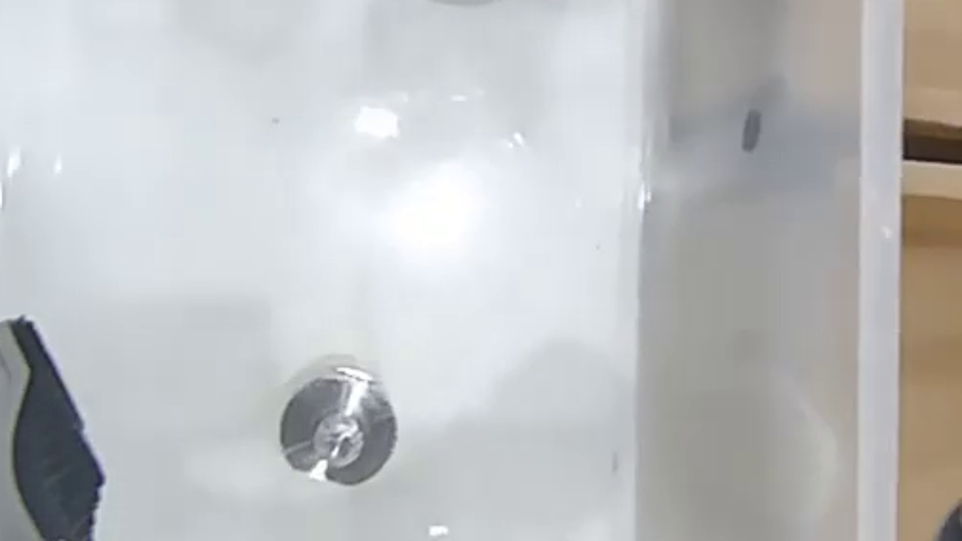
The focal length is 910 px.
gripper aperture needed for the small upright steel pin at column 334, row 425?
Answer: 2.6 cm
